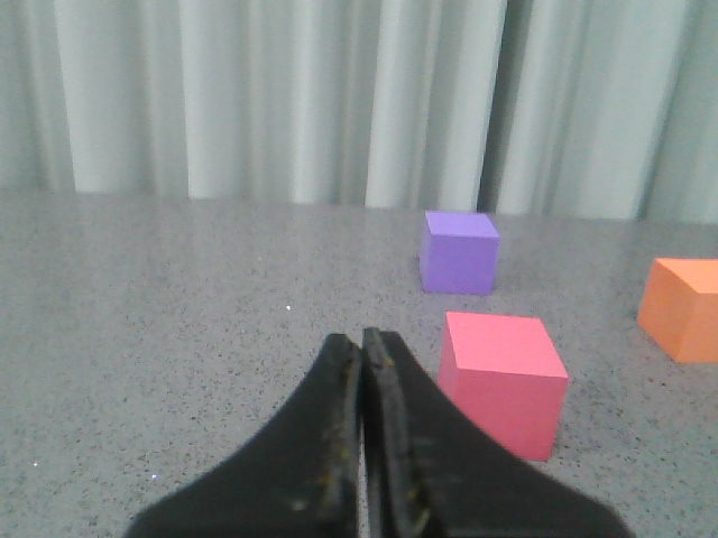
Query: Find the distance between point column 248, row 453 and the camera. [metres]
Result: Approx. 0.072 m
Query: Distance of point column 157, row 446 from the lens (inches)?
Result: Approx. 12.4 in
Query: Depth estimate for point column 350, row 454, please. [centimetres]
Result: Approx. 7.7 cm
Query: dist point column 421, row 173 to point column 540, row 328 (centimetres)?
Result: Approx. 42.1 cm
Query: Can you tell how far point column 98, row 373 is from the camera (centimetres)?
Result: Approx. 37.3 cm
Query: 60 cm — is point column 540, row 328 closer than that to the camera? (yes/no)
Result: Yes
